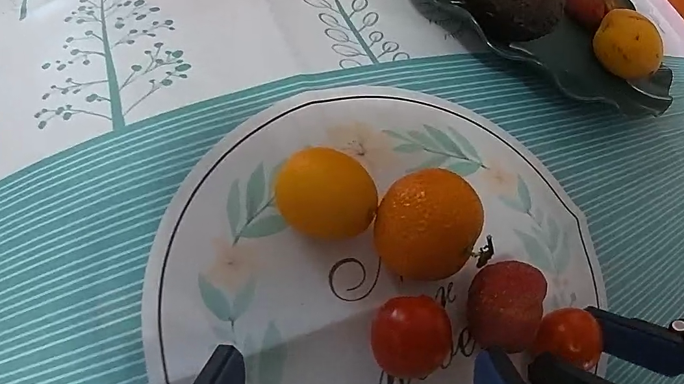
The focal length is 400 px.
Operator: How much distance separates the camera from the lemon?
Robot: 13.0 centimeters.
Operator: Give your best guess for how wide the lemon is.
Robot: 3.6 centimeters.
